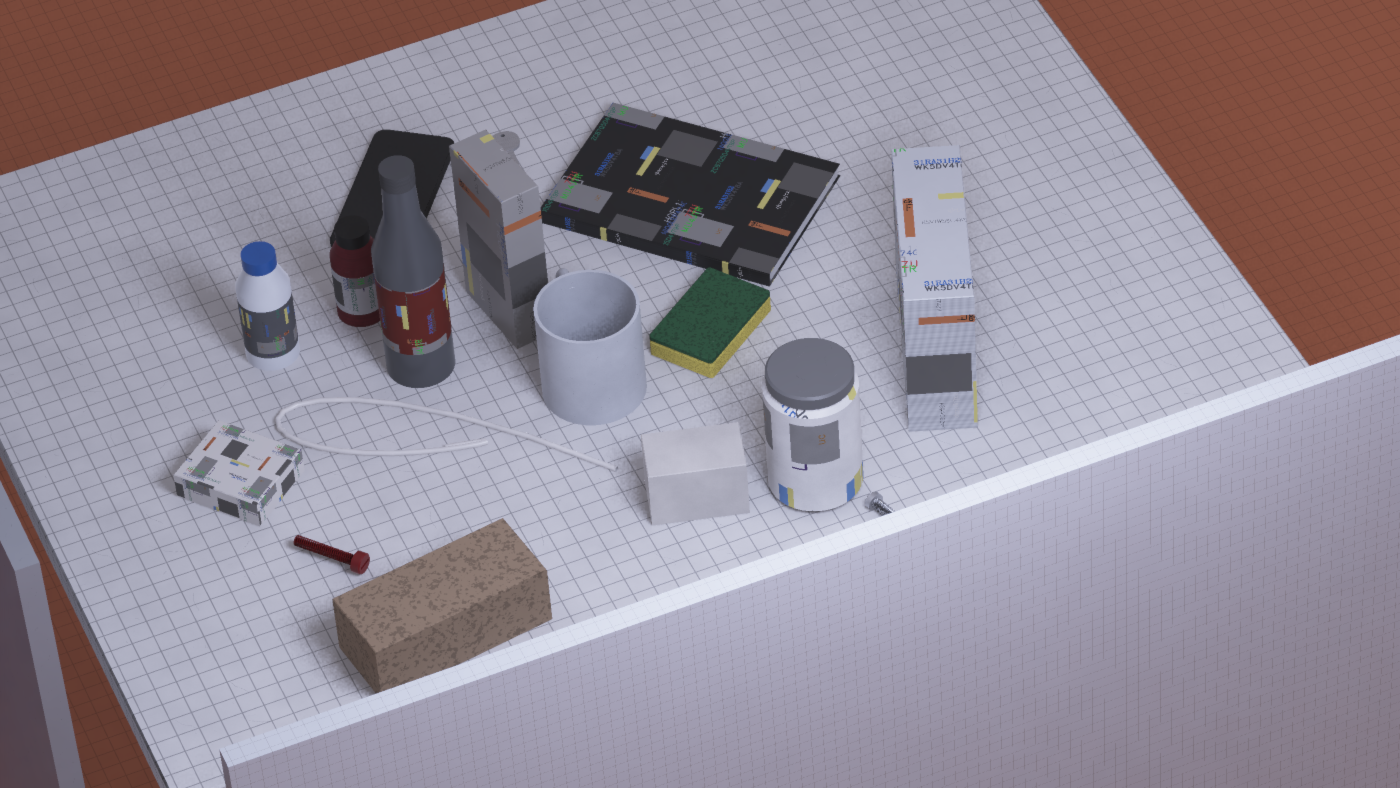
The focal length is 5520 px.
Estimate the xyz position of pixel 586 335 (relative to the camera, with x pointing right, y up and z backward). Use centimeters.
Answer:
(-9.8, 5.1, -476.2)

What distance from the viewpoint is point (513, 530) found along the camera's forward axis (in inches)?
179.16

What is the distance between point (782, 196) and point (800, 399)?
394 millimetres

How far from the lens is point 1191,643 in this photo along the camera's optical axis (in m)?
4.395

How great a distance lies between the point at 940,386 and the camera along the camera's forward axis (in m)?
4.653

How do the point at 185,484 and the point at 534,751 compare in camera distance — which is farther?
the point at 185,484

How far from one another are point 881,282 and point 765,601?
0.725 m

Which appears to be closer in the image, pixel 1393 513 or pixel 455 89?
pixel 1393 513

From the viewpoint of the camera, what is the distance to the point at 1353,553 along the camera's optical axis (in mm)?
4404

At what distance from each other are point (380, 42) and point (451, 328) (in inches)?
60.30

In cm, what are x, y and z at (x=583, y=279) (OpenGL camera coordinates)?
(-10.0, 9.8, -471.5)

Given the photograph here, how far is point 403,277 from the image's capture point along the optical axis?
466.8 centimetres

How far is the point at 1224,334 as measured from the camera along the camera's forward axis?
4753 millimetres

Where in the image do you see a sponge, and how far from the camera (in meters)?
(710, 322), 4.763 meters

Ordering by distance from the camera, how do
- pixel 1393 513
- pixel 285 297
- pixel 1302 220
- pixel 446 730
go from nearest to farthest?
pixel 446 730 < pixel 1393 513 < pixel 285 297 < pixel 1302 220

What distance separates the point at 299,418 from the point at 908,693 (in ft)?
2.330

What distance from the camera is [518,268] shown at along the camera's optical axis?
472.6 cm

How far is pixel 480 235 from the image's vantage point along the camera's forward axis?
4.746m

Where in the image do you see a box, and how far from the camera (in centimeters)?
[443,607], 449.2 centimeters
